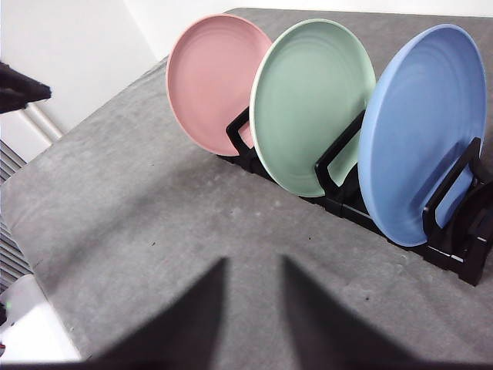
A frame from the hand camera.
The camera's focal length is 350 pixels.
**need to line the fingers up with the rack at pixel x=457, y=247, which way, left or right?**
With respect to the fingers, the rack at pixel x=457, y=247 is located on the right.

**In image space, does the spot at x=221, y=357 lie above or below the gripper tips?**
The spot at x=221, y=357 appears below the gripper tips in the image.

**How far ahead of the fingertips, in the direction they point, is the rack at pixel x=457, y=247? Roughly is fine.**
The forward distance from the fingertips along the approach axis to the rack at pixel x=457, y=247 is 188 millimeters.

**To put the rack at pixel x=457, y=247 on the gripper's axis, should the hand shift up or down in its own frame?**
In the tool frame, pointing straight at the rack at pixel x=457, y=247 requires the gripper to move down.

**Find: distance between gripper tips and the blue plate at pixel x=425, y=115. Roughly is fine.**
From the fingertips, the distance to the blue plate at pixel x=425, y=115 comes to 293 millimeters.

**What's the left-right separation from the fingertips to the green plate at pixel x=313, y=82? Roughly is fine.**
Lining my fingers up with the green plate at pixel x=313, y=82 takes a sideways move of 73 millimeters to the right.

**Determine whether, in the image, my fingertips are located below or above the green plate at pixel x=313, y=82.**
The fingertips appear below the green plate at pixel x=313, y=82 in the image.

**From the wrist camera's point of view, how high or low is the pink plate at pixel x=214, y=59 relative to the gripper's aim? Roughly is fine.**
In the end effector frame, the vertical misalignment between the approach axis and the pink plate at pixel x=214, y=59 is 57 millimeters up.

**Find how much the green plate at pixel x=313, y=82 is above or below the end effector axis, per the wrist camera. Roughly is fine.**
Seen from the wrist camera, the green plate at pixel x=313, y=82 sits off the gripper axis vertically, at 35 millimeters up.

